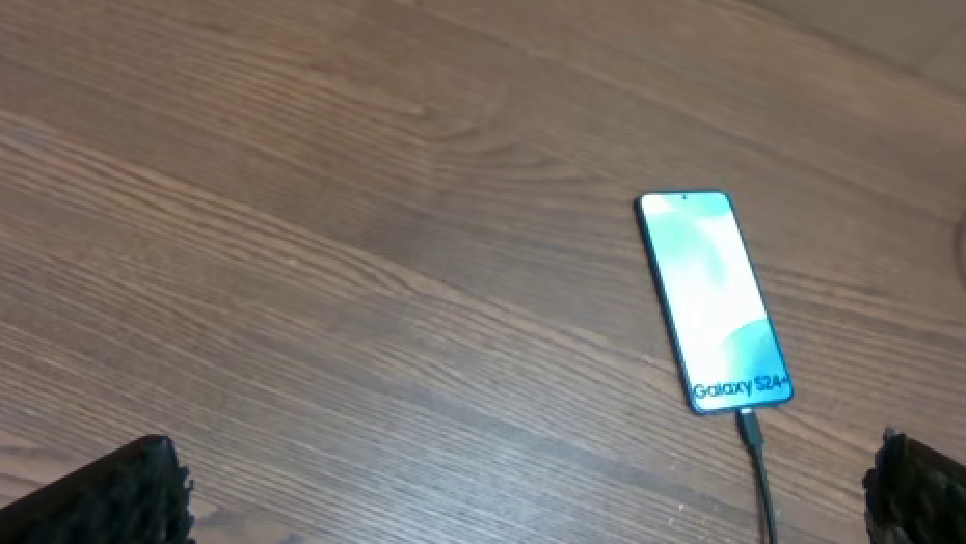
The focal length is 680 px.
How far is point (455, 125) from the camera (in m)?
0.480
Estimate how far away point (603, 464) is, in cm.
39.8
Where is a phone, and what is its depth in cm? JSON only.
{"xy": [723, 333], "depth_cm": 44.8}
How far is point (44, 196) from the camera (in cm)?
38.8
